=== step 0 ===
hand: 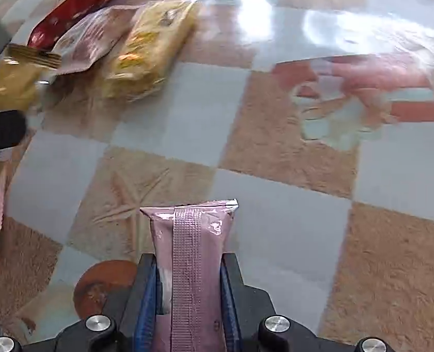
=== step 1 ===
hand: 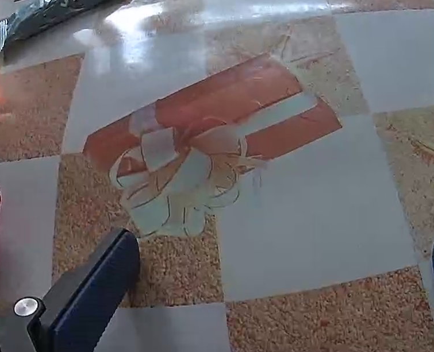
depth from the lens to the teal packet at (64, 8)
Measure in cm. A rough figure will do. 19 centimetres
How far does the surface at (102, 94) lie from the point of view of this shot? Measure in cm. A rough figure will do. 16 centimetres
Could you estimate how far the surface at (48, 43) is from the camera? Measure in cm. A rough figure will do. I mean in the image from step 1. 18 centimetres
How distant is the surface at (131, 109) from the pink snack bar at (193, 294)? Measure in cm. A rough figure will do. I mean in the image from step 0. 12 centimetres
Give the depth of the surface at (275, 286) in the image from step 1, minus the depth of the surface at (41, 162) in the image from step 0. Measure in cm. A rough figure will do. -7 centimetres
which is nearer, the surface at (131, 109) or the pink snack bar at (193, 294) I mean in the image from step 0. the pink snack bar at (193, 294)
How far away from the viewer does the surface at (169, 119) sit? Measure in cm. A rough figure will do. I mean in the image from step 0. 17 centimetres
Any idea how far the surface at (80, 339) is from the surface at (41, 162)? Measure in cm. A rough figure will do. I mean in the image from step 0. 14 centimetres
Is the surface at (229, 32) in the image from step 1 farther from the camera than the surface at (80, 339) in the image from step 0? yes
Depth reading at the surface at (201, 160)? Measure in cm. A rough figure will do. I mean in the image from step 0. 16 centimetres
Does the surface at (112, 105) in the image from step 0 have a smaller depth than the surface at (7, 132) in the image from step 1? no
